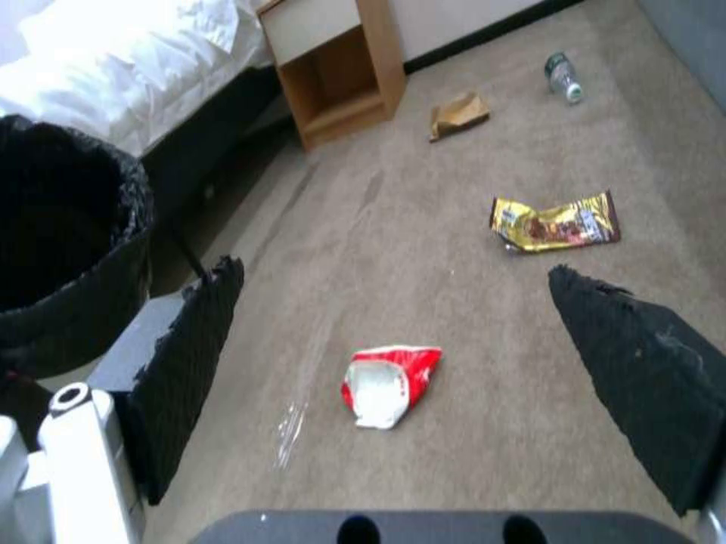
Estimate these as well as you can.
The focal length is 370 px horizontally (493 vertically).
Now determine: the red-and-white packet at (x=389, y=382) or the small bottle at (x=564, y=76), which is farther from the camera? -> the small bottle
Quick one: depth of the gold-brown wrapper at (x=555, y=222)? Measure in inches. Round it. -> approx. 25 in
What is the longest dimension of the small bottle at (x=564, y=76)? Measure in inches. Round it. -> approx. 6 in
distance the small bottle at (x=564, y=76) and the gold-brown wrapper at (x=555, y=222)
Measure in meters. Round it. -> approx. 0.46 m
